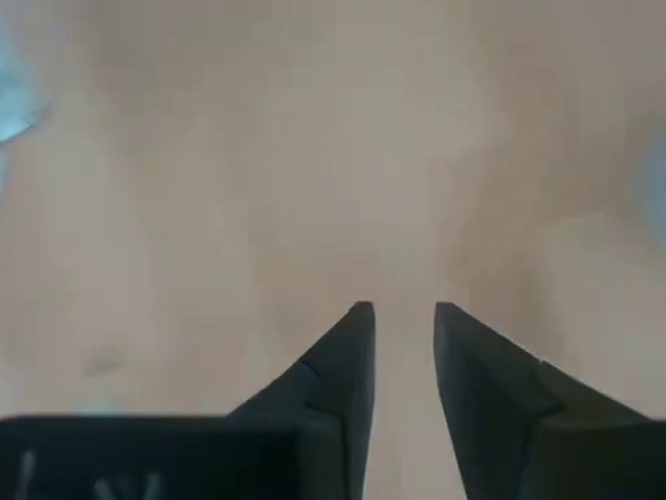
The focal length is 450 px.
How far away does the point at (501, 324) sit from the point where this was shot?
(A) 130 millimetres
(B) 76 millimetres
(C) 222 millimetres
-> (C) 222 millimetres
What's the depth to the point at (405, 381)?
(A) 226 millimetres
(B) 578 millimetres
(C) 361 millimetres
-> (A) 226 millimetres
Compared with the point at (163, 443), is the point at (251, 332) closer to the camera?
(A) No
(B) Yes
-> (A) No
The point at (222, 259) or the point at (486, 450): which one is nearer the camera?
(A) the point at (486, 450)
(B) the point at (222, 259)
-> (A) the point at (486, 450)
How far away from the viewer does the point at (101, 193) sit?
(A) 115 millimetres
(B) 341 millimetres
(C) 237 millimetres
(D) 165 millimetres
-> (C) 237 millimetres
